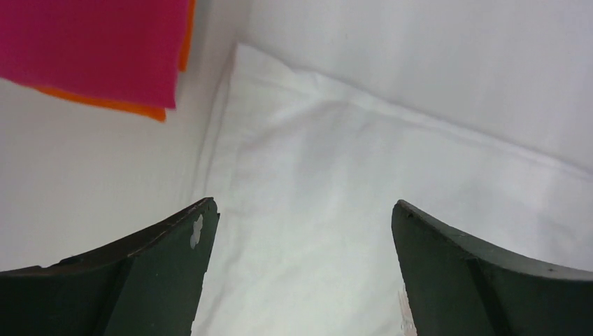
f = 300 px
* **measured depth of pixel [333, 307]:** 31.6 centimetres
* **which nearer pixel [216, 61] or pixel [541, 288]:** pixel [541, 288]
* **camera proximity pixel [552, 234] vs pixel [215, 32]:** pixel [215, 32]
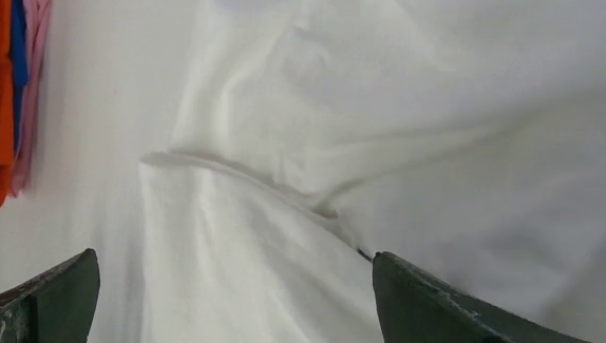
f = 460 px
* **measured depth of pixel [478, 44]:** 16.5 centimetres
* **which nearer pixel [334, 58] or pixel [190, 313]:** pixel [334, 58]
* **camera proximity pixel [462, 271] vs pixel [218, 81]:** pixel [462, 271]
